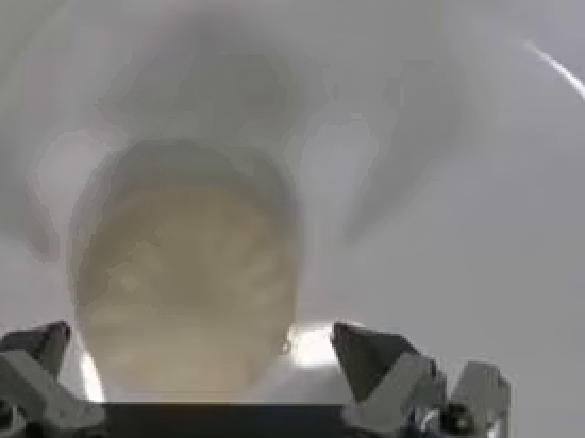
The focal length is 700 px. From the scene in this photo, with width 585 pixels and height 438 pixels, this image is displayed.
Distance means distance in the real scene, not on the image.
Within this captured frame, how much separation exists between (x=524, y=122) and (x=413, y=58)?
51 millimetres

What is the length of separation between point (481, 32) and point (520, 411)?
5.90 inches

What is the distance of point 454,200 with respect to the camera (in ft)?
0.947

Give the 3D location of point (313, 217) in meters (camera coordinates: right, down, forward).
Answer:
(0.007, -0.001, 0.278)

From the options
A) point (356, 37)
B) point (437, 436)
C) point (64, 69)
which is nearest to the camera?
point (437, 436)

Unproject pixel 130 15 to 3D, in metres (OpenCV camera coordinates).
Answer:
(-0.059, -0.074, 0.245)

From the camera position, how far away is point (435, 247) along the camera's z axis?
11.38 inches

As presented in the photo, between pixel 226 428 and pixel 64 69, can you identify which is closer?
pixel 226 428

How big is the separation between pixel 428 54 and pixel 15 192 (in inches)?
6.53

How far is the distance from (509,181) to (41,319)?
0.625 feet

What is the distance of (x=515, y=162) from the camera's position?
291 mm

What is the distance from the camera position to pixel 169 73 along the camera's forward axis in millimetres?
256

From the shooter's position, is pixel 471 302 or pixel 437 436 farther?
pixel 471 302

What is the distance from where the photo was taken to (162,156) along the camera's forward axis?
26.2 cm

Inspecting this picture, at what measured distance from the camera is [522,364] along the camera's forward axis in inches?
11.79

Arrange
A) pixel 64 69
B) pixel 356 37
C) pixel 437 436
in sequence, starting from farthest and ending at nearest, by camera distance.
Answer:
pixel 356 37
pixel 64 69
pixel 437 436

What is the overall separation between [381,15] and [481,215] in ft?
0.288

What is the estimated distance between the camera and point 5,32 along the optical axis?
0.829 ft

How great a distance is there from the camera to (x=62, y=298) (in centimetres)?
26.0

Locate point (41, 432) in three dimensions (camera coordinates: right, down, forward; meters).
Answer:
(-0.055, 0.047, 0.148)

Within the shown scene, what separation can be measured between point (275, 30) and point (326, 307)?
109 mm

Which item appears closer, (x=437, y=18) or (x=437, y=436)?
(x=437, y=436)

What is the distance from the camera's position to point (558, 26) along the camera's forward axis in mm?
282
